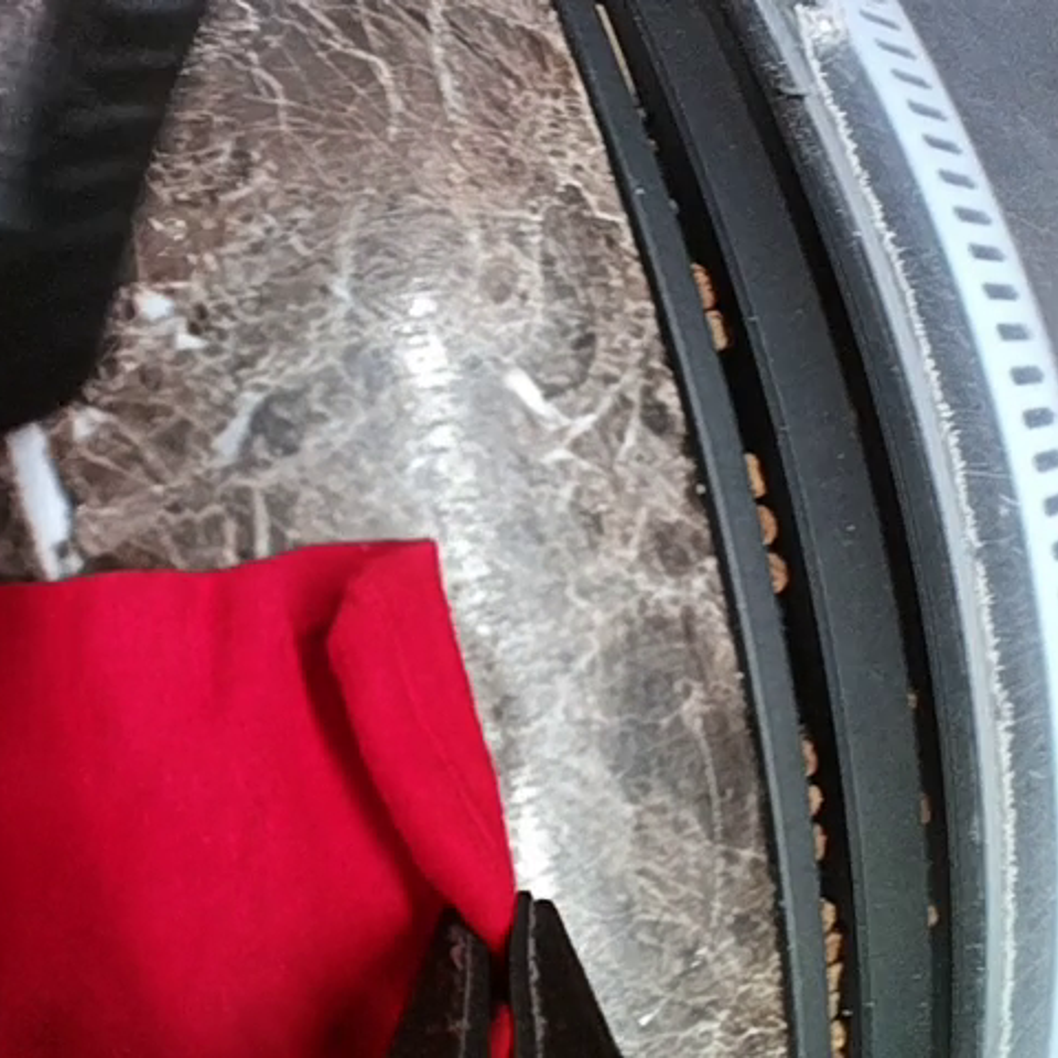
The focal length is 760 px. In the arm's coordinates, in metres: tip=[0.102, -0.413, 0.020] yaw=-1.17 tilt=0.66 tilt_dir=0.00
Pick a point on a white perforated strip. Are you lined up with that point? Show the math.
White perforated strip: pixel (1001, 309)
Spot straight below the gripper: (481, 908)
Gap right in the image: about 0.134 m
Gap up in the image: about 0.115 m
Image right, in the arm's axes = (cos(yaw), sin(yaw)) = (cos(-1.17), sin(-1.17)) = (0.390, -0.921)
Image up, in the arm's axes = (-sin(yaw), cos(yaw)) = (0.921, 0.390)
Move = gap right * image right + gap up * image up = 0.134 * (0.390, -0.921) + 0.115 * (0.921, 0.390) = (0.158, -0.079) m
Goal = tip + move = (0.102, -0.413) + (0.158, -0.079) = (0.260, -0.492) m
Length of the move = sqrt(0.158^2 + (-0.079)^2) = 0.177 m
Lined up (within 0.02 m)? 0.177 >= 0.02, so no
